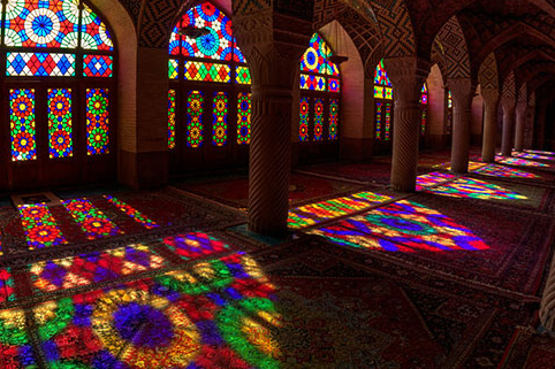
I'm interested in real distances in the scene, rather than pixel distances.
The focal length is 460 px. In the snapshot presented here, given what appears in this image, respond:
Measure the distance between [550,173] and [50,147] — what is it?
38.4 ft

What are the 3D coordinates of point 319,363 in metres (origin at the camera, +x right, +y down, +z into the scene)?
(0.22, 1.03, 2.75)

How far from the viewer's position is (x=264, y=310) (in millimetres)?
3386

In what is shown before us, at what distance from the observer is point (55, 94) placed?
24.8 ft

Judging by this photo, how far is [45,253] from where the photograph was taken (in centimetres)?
426

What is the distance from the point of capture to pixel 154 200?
7.03 metres

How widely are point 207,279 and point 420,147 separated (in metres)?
15.1

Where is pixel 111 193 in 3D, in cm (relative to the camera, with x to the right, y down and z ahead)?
(-282, 15, 740)

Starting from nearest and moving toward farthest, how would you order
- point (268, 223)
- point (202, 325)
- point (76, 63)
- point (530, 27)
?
point (202, 325), point (268, 223), point (76, 63), point (530, 27)

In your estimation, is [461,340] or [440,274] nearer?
[461,340]

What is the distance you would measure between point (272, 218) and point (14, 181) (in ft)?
15.6

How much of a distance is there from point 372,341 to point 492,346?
742 millimetres

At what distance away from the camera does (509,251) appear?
5264 mm

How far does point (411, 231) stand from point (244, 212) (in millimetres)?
2147

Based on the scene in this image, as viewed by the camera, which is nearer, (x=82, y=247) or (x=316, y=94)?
(x=82, y=247)

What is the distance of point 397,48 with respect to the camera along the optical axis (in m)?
8.18

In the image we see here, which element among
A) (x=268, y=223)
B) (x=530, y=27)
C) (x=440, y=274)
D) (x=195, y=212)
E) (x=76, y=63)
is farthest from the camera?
(x=530, y=27)

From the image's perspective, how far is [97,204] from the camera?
6.59 meters

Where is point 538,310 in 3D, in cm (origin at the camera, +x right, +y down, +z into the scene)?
(189, 92, 374)

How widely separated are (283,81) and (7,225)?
374 centimetres

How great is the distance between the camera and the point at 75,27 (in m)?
7.61

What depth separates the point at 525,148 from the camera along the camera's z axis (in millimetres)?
20598

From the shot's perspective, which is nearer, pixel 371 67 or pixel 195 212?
pixel 195 212
